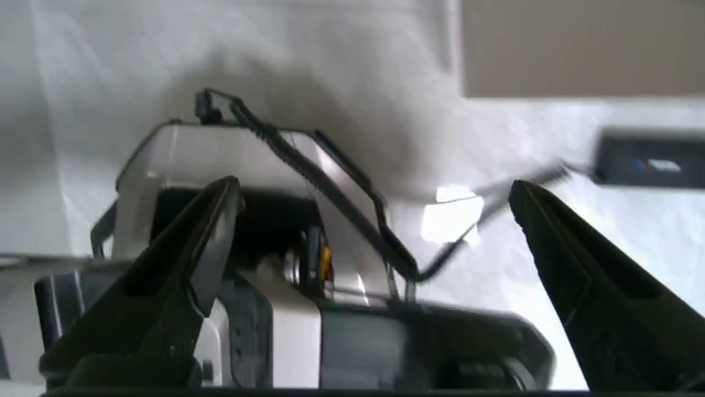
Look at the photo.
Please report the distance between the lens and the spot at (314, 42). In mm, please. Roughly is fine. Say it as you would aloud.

six hundred ninety-one millimetres

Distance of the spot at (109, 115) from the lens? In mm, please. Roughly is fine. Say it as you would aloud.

seven hundred eighty-four millimetres

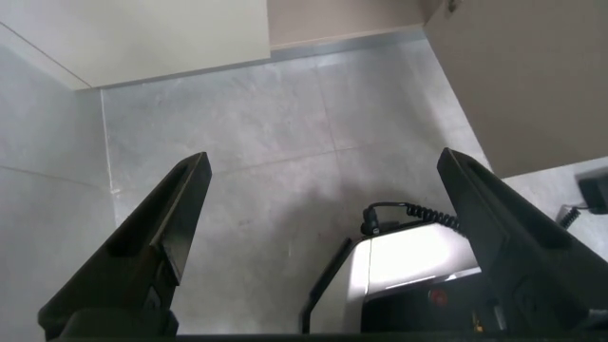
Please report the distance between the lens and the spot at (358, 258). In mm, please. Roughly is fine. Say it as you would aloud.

four hundred eighty-seven millimetres

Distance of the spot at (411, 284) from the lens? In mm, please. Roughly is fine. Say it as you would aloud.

four hundred ninety-one millimetres

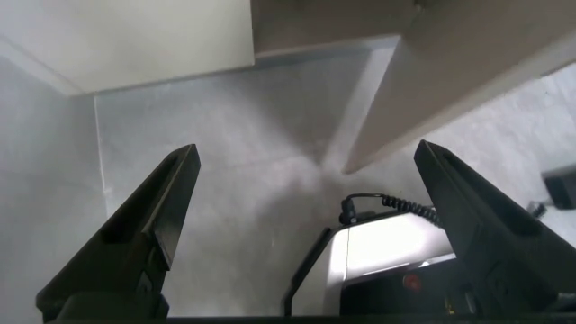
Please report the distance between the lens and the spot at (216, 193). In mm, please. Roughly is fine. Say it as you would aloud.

seven hundred forty-two millimetres

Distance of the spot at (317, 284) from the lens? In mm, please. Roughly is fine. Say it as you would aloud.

four hundred eighty-three millimetres

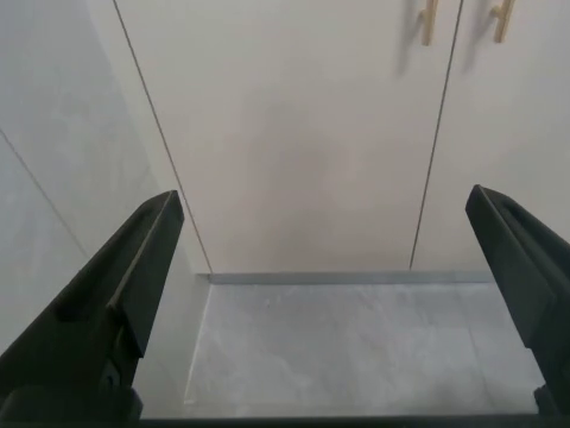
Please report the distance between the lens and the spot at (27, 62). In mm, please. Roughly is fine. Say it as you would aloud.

three hundred sixty-four millimetres

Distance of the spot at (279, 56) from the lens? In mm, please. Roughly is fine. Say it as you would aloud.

four hundred seventy-three millimetres

